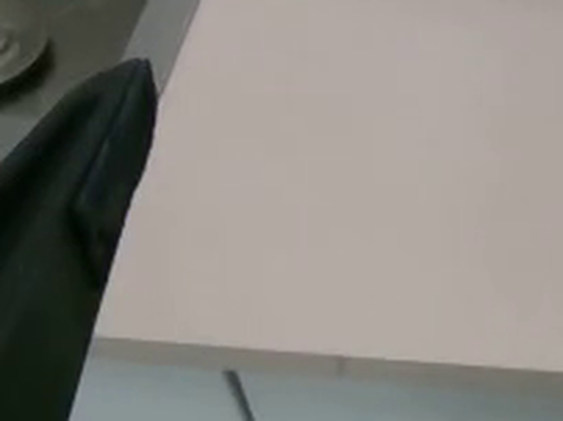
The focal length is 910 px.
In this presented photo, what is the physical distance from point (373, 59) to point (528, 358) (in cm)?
14.6

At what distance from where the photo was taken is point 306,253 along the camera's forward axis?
0.320 metres

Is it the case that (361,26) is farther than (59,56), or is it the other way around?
(59,56)

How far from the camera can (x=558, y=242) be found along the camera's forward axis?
1.012 feet

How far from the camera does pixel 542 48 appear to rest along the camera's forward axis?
36.5cm

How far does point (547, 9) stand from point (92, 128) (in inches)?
12.13

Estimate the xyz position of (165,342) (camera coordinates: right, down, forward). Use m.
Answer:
(-0.036, 0.042, 0.308)

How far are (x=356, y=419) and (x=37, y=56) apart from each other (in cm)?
37.2

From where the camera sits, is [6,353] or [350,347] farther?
[350,347]

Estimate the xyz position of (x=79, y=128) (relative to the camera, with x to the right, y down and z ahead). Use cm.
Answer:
(-2.4, -1.0, 11.4)

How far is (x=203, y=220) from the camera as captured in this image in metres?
0.334

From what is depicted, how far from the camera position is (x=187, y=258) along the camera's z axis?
1.067 feet

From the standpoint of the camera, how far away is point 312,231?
325mm

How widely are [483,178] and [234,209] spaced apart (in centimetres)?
9.2

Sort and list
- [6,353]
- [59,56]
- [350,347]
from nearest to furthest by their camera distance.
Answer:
[6,353], [350,347], [59,56]

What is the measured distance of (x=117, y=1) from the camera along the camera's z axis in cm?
66.2

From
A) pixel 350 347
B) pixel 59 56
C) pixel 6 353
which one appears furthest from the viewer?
pixel 59 56

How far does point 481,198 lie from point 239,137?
96 millimetres

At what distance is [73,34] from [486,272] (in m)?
0.425

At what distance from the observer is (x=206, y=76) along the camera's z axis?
0.377 meters

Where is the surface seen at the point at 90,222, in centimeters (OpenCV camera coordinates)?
(-2.1, 0.1, 10.8)

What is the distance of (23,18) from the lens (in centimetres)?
65.3
